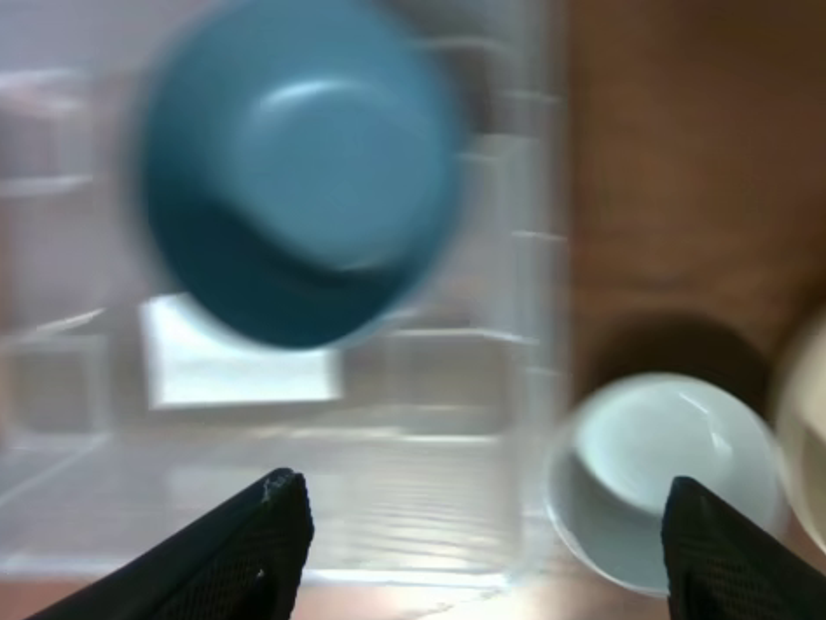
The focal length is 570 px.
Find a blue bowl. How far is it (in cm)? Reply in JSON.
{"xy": [306, 130], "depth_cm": 32.7}
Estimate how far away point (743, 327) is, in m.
0.331
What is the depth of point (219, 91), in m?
0.295
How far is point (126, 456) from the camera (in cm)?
38.4
